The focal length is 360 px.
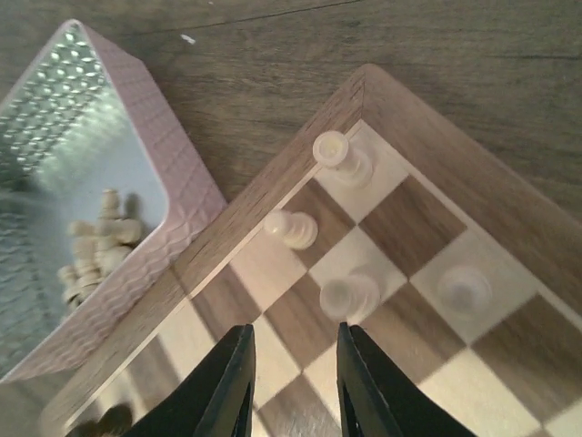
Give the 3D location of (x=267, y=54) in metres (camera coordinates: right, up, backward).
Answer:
(-0.013, 0.101, -0.218)

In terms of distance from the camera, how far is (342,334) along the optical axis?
88mm

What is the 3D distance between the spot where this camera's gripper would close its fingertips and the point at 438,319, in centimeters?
6.6

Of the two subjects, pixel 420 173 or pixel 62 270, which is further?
pixel 62 270

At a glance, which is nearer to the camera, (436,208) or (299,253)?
(436,208)

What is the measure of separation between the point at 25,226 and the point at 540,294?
359mm

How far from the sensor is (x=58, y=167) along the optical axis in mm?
290

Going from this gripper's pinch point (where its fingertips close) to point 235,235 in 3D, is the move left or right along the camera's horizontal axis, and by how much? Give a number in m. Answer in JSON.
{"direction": "left", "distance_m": 0.029}

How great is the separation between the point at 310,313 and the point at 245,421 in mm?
72

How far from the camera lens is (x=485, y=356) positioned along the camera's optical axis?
0.124m

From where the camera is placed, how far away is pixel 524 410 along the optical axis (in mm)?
117

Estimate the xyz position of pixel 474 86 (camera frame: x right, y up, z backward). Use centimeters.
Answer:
(8.6, 6.1, -16.3)

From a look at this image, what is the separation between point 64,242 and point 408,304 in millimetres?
261

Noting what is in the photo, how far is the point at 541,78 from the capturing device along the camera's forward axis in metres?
0.151

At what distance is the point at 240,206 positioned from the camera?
0.585 ft

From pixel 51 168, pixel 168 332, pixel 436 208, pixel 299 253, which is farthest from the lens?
pixel 51 168

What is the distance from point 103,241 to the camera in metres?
0.228

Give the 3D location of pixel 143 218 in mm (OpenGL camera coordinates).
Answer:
(-98, 0, -238)

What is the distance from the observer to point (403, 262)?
14.1 centimetres

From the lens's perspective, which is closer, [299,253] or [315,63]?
[299,253]

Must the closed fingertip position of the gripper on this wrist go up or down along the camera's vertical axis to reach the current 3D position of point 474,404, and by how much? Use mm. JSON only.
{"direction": "down", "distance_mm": 31}

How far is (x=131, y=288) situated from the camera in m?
0.197

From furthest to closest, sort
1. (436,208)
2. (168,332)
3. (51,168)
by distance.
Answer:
1. (51,168)
2. (168,332)
3. (436,208)

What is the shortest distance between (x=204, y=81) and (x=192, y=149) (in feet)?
0.162

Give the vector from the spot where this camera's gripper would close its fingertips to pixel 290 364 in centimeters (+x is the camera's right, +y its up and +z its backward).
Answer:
(-0.1, -2.9, -5.9)

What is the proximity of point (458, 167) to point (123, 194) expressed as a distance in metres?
0.217

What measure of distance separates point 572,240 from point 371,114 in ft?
0.289
